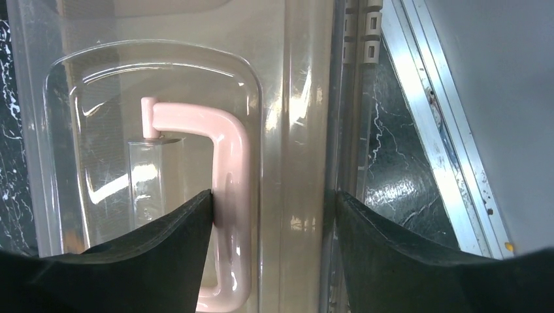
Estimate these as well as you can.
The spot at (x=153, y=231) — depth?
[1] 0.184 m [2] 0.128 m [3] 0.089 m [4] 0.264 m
3
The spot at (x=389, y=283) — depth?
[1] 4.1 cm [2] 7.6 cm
2
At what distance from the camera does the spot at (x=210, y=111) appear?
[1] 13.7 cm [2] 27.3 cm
1
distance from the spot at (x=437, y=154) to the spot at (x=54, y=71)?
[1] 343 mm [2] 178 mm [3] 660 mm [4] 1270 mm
1
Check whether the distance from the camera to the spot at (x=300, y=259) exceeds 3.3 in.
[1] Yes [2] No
1
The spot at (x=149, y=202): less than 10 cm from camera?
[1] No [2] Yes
1
